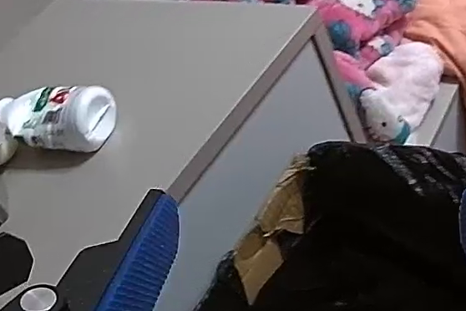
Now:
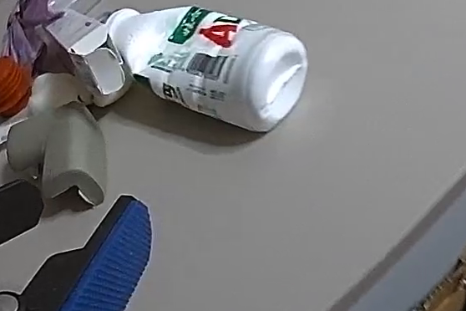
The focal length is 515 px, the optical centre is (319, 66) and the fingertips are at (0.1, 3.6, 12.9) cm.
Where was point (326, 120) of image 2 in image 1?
[134, 135]
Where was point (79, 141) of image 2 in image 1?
out of view
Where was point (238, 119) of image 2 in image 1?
[75, 146]
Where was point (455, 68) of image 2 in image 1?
[206, 84]
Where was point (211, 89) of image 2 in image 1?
[56, 129]
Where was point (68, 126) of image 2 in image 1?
out of view
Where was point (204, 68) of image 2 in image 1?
[51, 119]
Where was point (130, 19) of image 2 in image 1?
[8, 103]
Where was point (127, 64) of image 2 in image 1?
[9, 130]
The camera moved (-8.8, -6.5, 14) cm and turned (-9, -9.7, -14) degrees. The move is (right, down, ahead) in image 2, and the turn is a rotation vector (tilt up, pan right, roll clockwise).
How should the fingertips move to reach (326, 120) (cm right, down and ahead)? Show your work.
Same point in image 1: (134, 135)
Lens distortion: too large to triangulate
Depth by eye: about 26.6 cm
Right of the camera = (x - centre x) * depth / focal length = (326 - 319) * 26.6 / 515 = 0.4 cm
Down from the camera = (y - centre y) * depth / focal length = (120 - 66) * 26.6 / 515 = 2.8 cm
From the fingertips = (right, down, depth) - fingertips = (0.4, 2.8, 26.6) - (0.1, 3.6, 12.9) = (0.3, -0.8, 13.7) cm
Would closing now pinch that exact spot? no
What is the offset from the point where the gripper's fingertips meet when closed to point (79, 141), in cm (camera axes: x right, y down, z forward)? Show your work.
Same point in image 1: out of view, so can't triangulate
Depth by eye: about 25.1 cm
Right of the camera: about -12.8 cm
Down from the camera: about 4.0 cm
From the fingertips = (right, down, depth) - fingertips = (-12.8, 4.0, 25.1) - (0.1, 3.6, 12.9) = (-12.9, 0.4, 12.2) cm
Would closing now pinch that exact spot? no
